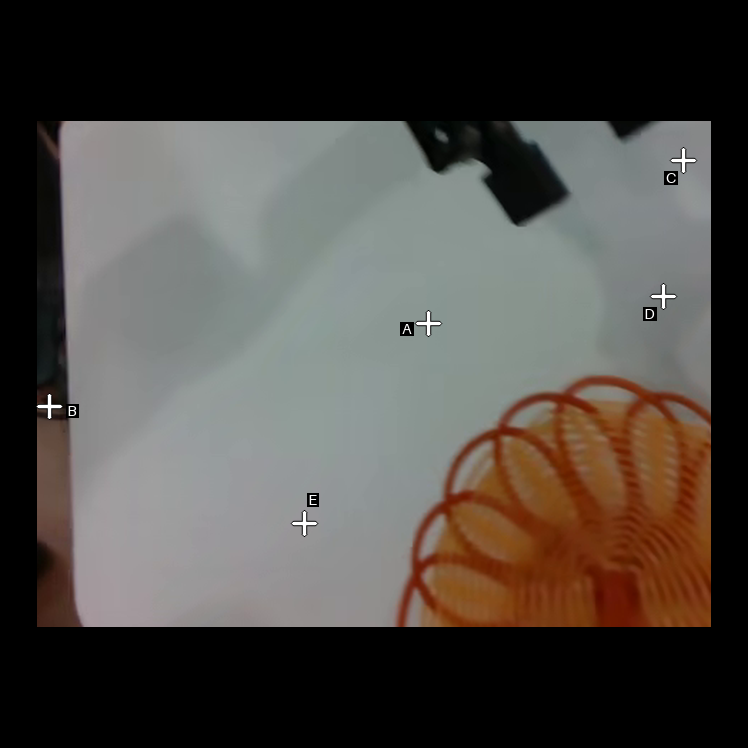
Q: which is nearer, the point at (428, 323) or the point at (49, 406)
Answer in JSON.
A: {"estimate": "point at (428, 323)"}
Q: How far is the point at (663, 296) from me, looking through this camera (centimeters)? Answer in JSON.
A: {"estimate_cm": 39.4}
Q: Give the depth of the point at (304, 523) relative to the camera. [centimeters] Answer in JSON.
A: {"estimate_cm": 38.4}
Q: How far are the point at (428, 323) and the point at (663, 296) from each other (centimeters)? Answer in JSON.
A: {"estimate_cm": 11.2}
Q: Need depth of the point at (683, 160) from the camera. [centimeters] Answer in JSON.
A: {"estimate_cm": 43.5}
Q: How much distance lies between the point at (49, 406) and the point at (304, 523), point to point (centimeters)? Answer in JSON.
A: {"estimate_cm": 123.5}
